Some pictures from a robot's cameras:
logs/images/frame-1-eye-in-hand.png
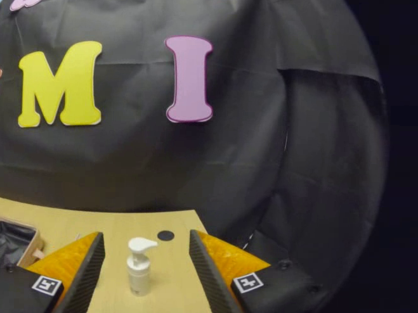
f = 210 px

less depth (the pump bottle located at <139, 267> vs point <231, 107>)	The pump bottle located at <139, 267>.
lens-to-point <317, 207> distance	0.788 meters.
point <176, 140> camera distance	0.722 meters.
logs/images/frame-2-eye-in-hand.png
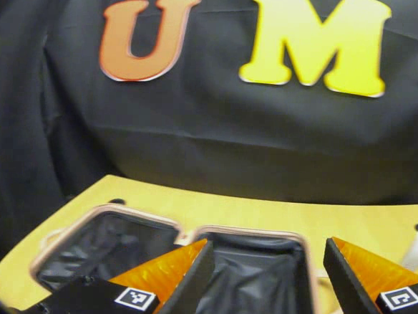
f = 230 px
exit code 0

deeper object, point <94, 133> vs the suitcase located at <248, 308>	Point <94, 133>.
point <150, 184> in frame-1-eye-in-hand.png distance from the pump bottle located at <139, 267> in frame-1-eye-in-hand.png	0.445 meters.
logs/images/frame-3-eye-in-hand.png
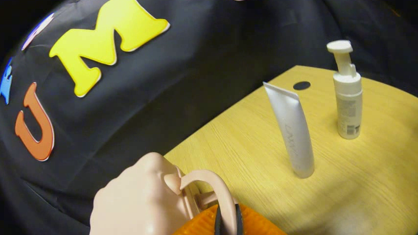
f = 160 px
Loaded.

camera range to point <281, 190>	0.194 meters.
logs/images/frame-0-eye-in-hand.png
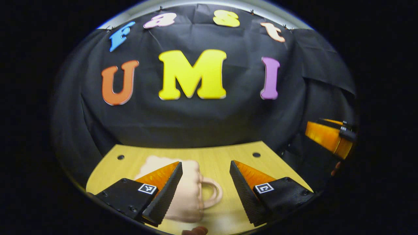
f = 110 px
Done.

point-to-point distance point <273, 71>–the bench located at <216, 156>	0.678 meters.
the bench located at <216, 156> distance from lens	0.522 meters.
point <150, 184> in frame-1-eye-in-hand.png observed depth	0.748 meters.
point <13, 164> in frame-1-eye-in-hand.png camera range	0.561 meters.
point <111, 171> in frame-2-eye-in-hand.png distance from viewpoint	0.711 meters.
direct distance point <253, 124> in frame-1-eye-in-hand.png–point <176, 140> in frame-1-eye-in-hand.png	0.333 meters.
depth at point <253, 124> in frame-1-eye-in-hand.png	0.835 meters.
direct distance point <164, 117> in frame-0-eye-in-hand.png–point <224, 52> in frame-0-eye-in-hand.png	0.494 meters.
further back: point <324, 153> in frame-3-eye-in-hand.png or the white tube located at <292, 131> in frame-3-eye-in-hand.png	Point <324, 153> in frame-3-eye-in-hand.png.
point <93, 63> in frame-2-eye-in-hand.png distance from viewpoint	0.579 meters.
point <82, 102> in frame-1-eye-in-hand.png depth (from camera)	0.588 meters.
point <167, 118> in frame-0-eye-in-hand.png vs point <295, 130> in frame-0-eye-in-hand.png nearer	Point <167, 118> in frame-0-eye-in-hand.png.
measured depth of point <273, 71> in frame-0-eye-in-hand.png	0.491 meters.
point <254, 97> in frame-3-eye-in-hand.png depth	0.459 meters.
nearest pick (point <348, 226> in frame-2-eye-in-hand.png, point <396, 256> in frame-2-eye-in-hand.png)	Point <396, 256> in frame-2-eye-in-hand.png.
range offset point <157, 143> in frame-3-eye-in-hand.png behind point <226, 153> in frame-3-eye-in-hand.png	0.126 meters.
